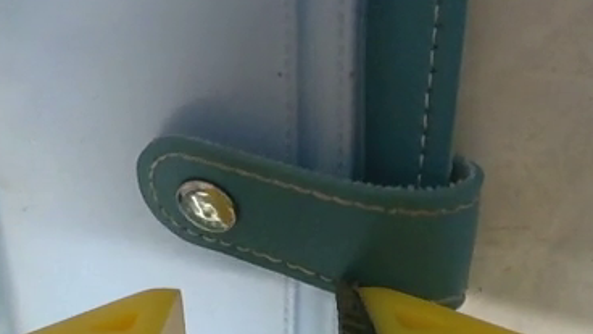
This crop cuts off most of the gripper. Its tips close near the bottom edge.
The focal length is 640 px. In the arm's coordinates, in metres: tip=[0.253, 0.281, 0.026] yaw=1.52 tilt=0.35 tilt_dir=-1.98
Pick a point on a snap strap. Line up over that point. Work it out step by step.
Snap strap: at (311, 217)
Going straight down, the gripper lands at: (281, 286)
Error right in the picture ≈ 0.006 m
Error up in the picture ≈ 0.018 m
Picture right, in the arm's axes = (cos(yaw), sin(yaw)) = (cos(1.52), sin(1.52)) = (0.051, 0.999)
Picture up, in the arm's axes = (-sin(yaw), cos(yaw)) = (-0.999, 0.051)
Move = error right · picture right + error up · picture up = 0.006 · (0.051, 0.999) + 0.018 · (-0.999, 0.051) = (-0.018, 0.007) m
Target = tip + move = (0.253, 0.281) + (-0.018, 0.007) = (0.235, 0.288) m
Distance to move = √((-0.018)² + 0.007²) = 0.019 m
Already lined up (within 0.02 m)? 0.019 < 0.02, so yes
